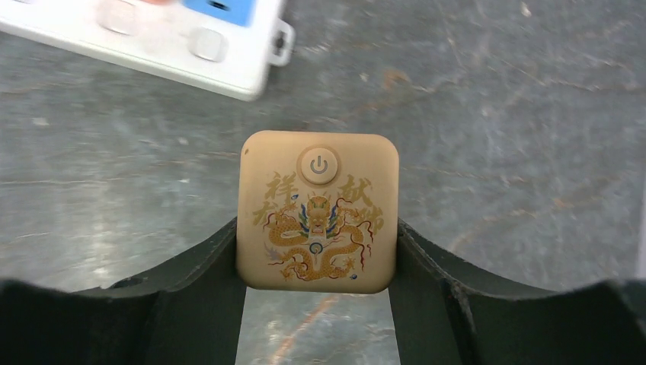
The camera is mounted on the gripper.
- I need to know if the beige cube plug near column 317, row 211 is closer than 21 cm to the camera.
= Yes
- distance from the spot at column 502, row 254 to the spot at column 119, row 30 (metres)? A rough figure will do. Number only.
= 0.30
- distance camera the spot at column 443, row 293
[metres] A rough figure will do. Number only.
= 0.08
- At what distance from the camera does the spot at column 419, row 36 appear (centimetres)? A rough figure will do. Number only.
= 23
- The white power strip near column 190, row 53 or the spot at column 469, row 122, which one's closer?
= white power strip near column 190, row 53
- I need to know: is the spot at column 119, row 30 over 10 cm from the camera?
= Yes
